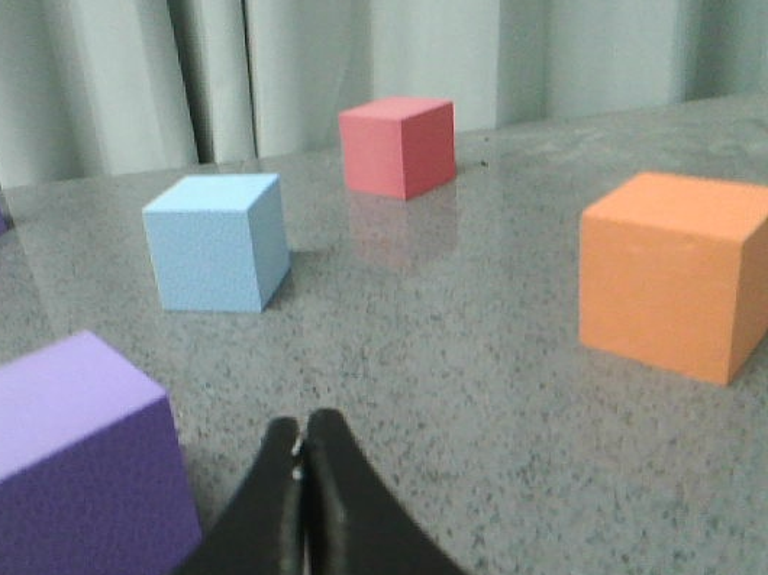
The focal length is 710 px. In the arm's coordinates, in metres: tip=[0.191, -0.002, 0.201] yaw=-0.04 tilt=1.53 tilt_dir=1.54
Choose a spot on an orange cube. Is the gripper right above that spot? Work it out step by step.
Orange cube: at (673, 294)
Where the gripper would land: below the image
Error right in the image ≈ 0.133 m
Error up in the image ≈ 0.161 m
Image right, in the arm's axes = (cos(yaw), sin(yaw)) = (cos(-0.04), sin(-0.04)) = (0.999, -0.040)
Image up, in the arm's axes = (-sin(yaw), cos(yaw)) = (0.040, 0.999)
Move = error right · image right + error up · image up = 0.133 · (0.999, -0.040) + 0.161 · (0.040, 0.999) = (0.139, 0.156) m
Target = tip + move = (0.191, -0.002) + (0.139, 0.156) = (0.330, 0.154) m
Distance to move = √(0.139² + 0.156²) = 0.209 m
Lined up (within 0.02 m)? 0.209 ≥ 0.02, so no
